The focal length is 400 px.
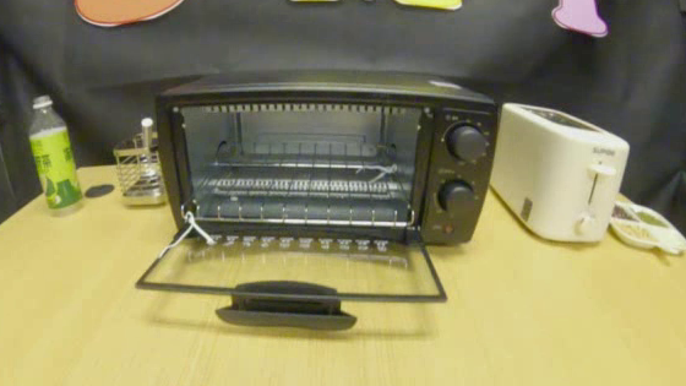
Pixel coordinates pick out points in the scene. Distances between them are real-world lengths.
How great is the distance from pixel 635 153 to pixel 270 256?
94.1 cm

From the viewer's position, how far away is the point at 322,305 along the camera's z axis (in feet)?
0.990

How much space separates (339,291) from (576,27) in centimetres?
84.2

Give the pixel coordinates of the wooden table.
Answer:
[5,360]

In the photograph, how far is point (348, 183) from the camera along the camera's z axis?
51.3cm

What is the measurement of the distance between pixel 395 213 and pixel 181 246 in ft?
0.802

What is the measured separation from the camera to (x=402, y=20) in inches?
28.43

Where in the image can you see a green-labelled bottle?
(55, 157)

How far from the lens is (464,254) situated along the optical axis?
1.457 feet

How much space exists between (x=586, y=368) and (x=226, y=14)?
32.66 inches

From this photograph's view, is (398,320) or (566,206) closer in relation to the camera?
(398,320)

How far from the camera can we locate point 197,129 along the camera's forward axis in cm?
41.8

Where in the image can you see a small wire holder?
(140, 167)

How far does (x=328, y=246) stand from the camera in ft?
1.459

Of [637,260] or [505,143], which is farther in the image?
[505,143]

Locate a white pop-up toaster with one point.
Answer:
(560, 172)

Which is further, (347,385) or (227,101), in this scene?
(227,101)

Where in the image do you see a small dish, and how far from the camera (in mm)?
(648, 224), 518 mm

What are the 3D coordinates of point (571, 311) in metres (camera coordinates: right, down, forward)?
(0.237, 0.125, 0.345)

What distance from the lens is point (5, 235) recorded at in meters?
0.445

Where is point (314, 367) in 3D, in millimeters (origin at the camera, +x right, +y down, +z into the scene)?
(-20, 147, 271)

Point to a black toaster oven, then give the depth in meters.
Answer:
[326,157], 0.591 meters

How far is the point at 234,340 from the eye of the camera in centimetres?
29.3
